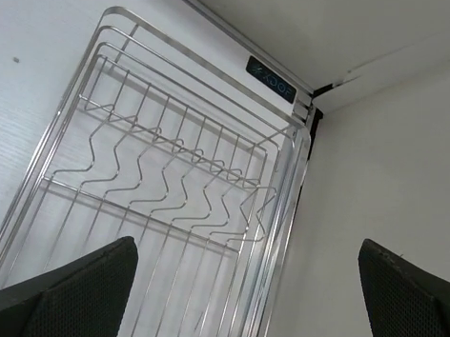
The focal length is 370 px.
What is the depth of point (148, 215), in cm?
50.2
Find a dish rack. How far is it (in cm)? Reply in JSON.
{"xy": [159, 151], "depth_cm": 51.8}
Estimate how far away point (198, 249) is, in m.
0.543
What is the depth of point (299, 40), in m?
0.614
